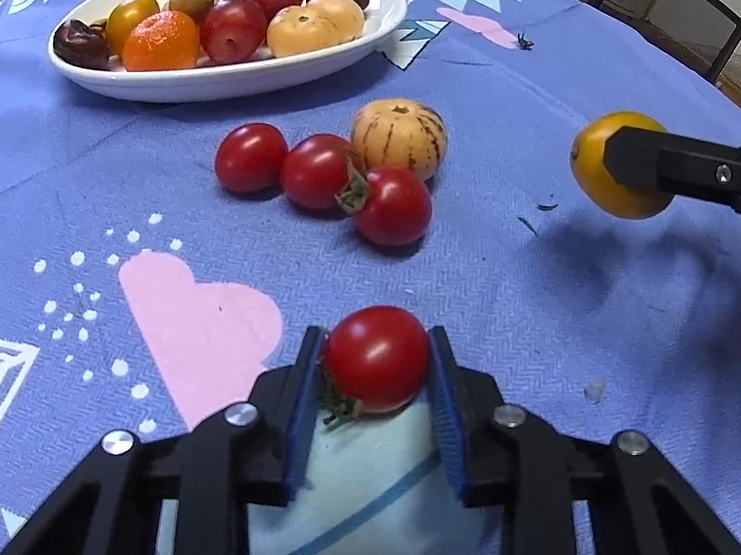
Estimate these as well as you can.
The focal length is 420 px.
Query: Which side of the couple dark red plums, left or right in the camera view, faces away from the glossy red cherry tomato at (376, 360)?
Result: Left
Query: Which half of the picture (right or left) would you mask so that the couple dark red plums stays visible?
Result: Right
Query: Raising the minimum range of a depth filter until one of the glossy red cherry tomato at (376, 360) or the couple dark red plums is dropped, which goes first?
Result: The glossy red cherry tomato
